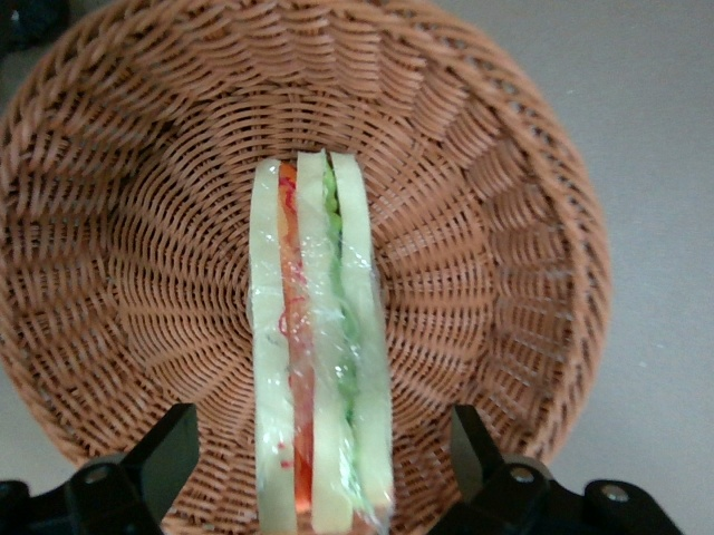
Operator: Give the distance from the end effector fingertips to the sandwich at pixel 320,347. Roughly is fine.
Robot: 0.03 m.
